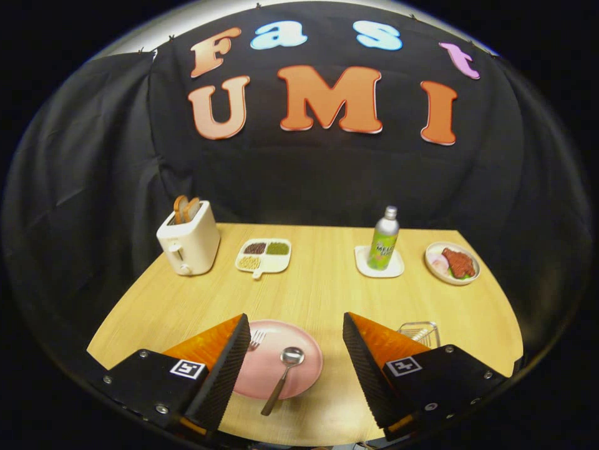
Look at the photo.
How far off is the fork at (256, 338) from the pink plate at (301, 378)? Tell me briefly.

Around 0.129 m, point to point.

Out of the fork at (256, 338) and the spot at (191, 143), which one is the farther away? Tell me briefly.

The spot at (191, 143) is the farther one.

Can you tell me whether the spot at (318, 198) or the pink plate at (301, 378) is closer to the camera? Tell me briefly.

That's the pink plate at (301, 378).

How much distance separates the camera from the spot at (158, 214)? Tell me briefly.

Approximately 0.875 m.

Distance of the spot at (197, 137) relative to the spot at (158, 214)? Tell me briefly.

Looks like 0.492 m.

Need depth of the spot at (340, 110) from the camera. Tell me briefly.

It's about 0.578 m away.

checking depth order, the spot at (197, 137) or the spot at (148, 290) nearer the camera? Tell me briefly.

The spot at (148, 290), I think.

How far does the camera sit from the spot at (177, 202)? Tell me briefly.

Close to 0.505 m.

